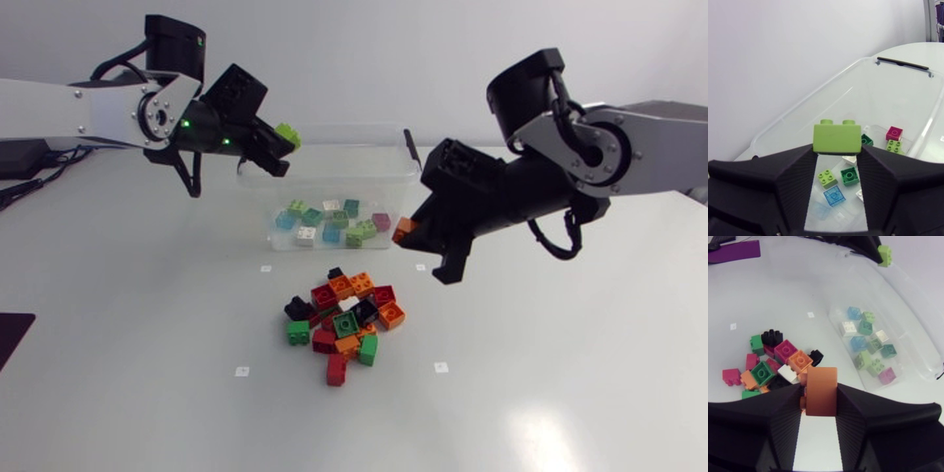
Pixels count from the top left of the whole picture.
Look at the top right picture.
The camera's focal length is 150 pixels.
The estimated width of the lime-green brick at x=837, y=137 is 2 cm.
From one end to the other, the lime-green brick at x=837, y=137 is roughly 3 cm.
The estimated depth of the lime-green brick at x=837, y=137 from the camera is 9 cm.
